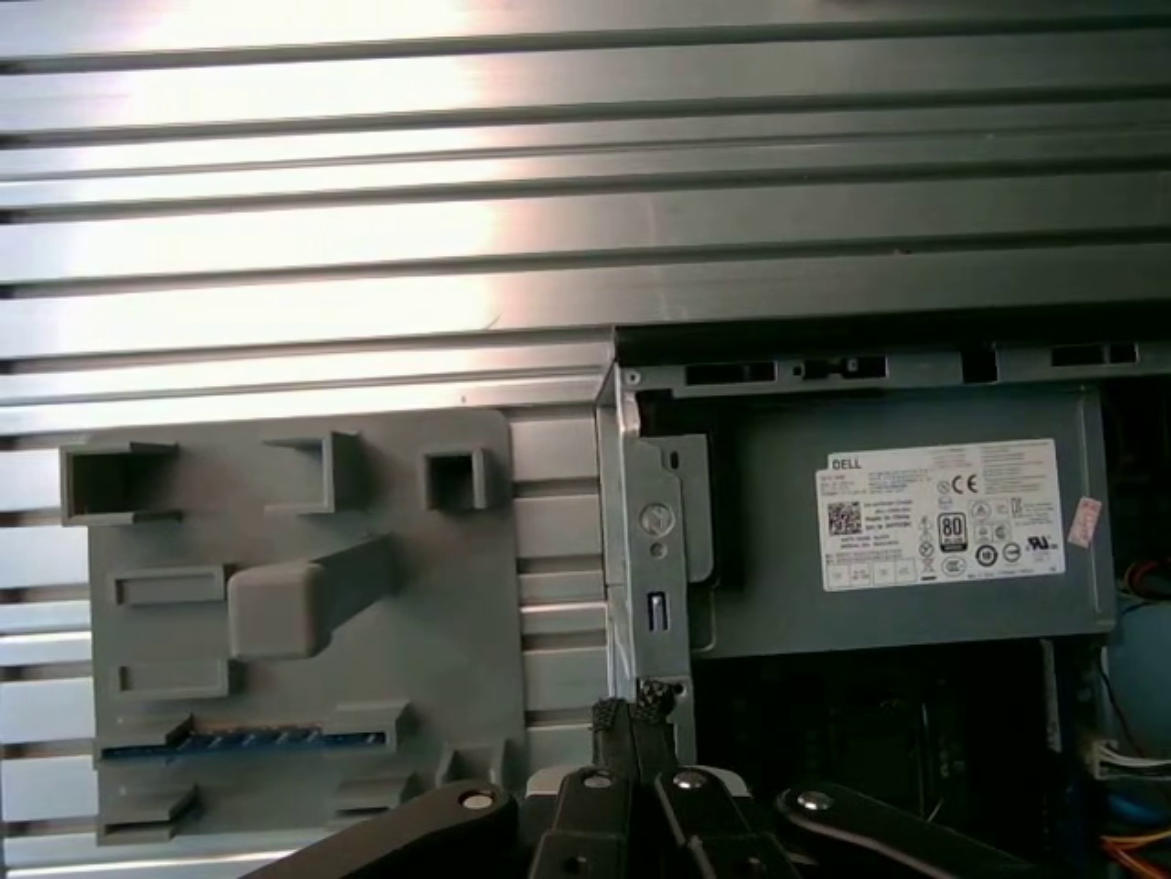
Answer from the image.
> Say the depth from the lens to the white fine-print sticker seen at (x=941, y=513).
22.5 centimetres
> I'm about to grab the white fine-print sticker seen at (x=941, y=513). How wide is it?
4.2 centimetres
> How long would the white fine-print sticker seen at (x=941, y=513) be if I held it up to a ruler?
7.7 centimetres
